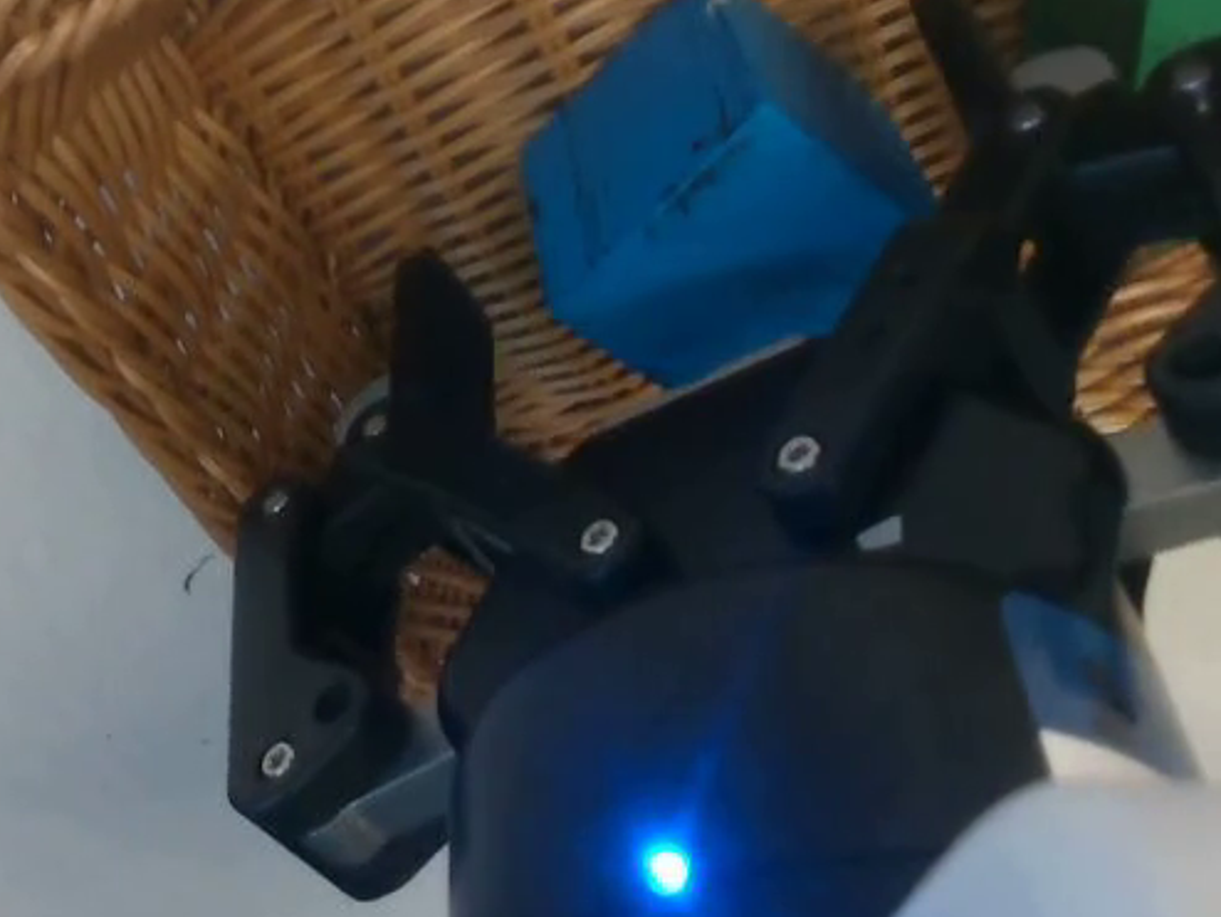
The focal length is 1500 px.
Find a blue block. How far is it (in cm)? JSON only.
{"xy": [720, 203], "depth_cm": 23.2}
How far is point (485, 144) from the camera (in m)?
0.284
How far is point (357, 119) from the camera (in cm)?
28.0
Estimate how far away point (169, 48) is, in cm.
26.8
